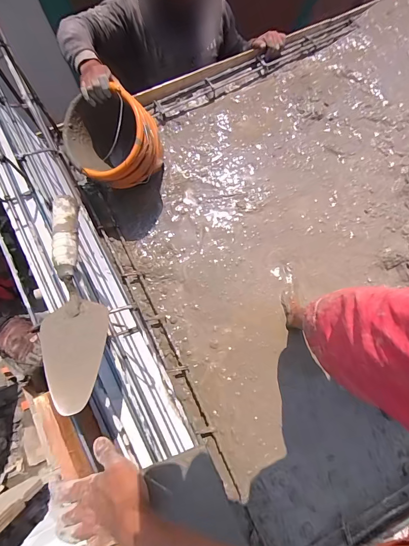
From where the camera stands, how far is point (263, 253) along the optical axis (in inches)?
41.53

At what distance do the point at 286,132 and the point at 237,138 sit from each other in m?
0.187

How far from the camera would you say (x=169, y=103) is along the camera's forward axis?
1164mm

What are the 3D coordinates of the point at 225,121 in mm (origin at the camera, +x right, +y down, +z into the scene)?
(77, -564, 1164)

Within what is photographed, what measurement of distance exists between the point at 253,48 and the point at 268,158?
0.442 metres

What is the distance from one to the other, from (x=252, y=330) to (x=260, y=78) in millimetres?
965

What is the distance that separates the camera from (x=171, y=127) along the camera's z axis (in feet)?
3.813

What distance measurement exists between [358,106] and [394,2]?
19.50 inches

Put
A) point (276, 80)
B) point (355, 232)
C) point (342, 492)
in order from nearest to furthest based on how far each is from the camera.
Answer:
point (342, 492), point (355, 232), point (276, 80)

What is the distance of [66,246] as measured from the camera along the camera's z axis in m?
0.433

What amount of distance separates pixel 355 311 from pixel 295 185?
2.194 feet

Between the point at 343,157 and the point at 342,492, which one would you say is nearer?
the point at 342,492

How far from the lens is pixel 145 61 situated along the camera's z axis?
1.362 m

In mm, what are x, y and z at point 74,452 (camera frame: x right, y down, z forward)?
(-169, 232, 404)

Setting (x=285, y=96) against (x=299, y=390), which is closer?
(x=299, y=390)

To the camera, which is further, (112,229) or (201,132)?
(201,132)

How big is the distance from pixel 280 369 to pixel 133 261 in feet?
1.949

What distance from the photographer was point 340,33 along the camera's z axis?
4.095 ft

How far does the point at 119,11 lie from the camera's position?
1087 mm

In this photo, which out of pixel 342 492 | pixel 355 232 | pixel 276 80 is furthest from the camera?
pixel 276 80

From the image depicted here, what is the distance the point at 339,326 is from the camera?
62.3cm

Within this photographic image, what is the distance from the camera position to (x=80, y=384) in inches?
14.96

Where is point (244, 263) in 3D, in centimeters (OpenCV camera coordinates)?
(13.5, -3.1, 104.4)
